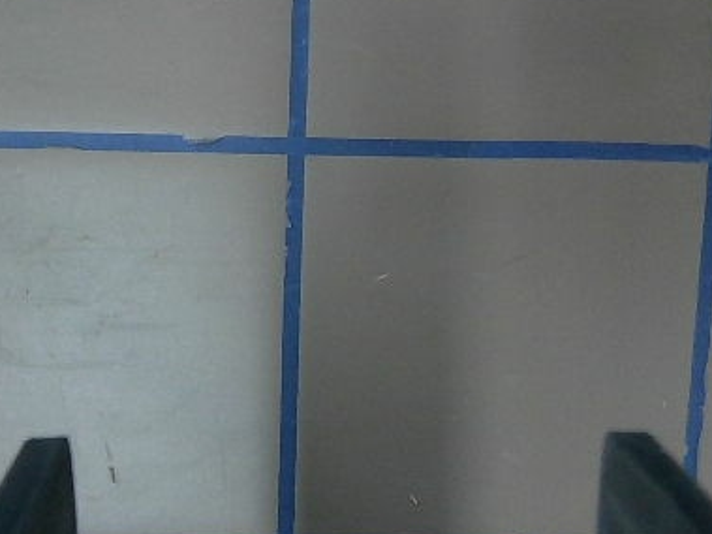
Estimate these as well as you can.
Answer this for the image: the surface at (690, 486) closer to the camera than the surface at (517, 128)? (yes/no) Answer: yes
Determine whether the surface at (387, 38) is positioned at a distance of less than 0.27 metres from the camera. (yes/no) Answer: no
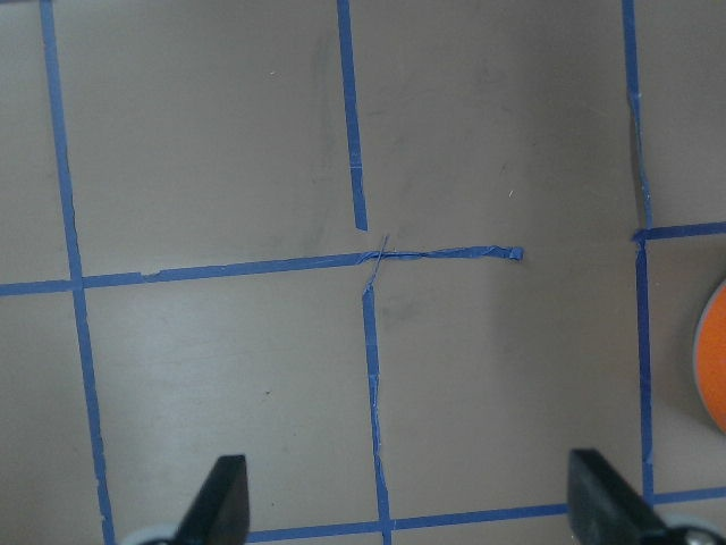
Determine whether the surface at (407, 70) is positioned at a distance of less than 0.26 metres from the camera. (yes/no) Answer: no
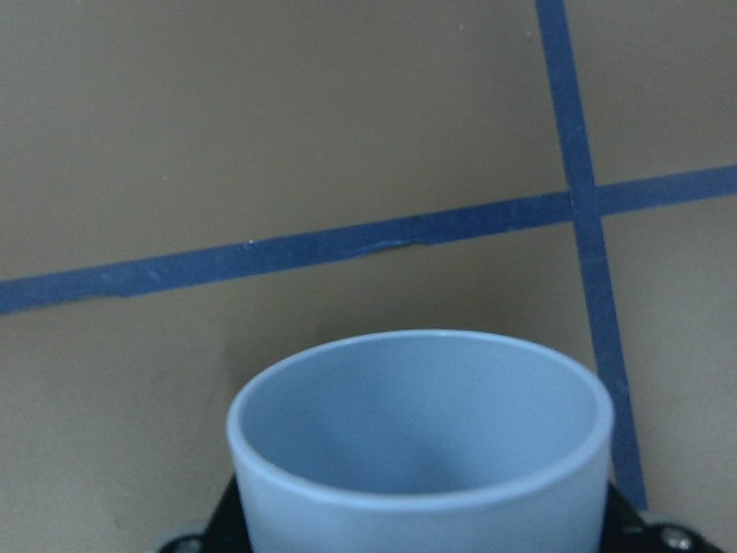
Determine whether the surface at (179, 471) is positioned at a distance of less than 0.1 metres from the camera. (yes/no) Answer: no
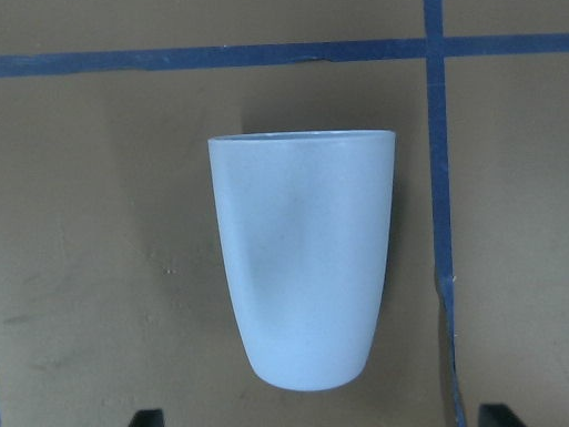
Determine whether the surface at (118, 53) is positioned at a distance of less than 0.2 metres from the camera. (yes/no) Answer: no
